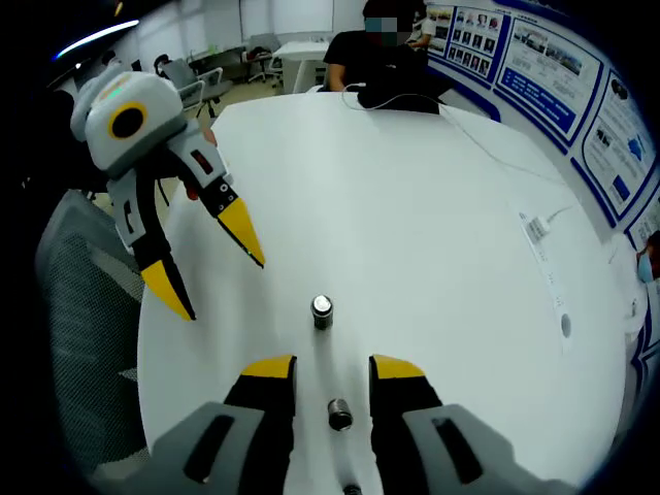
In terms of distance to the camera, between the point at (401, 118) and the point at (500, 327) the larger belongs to the point at (401, 118).
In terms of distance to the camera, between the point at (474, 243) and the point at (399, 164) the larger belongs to the point at (399, 164).
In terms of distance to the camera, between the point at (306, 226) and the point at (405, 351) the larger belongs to the point at (306, 226).
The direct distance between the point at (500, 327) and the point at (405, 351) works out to 125 mm.
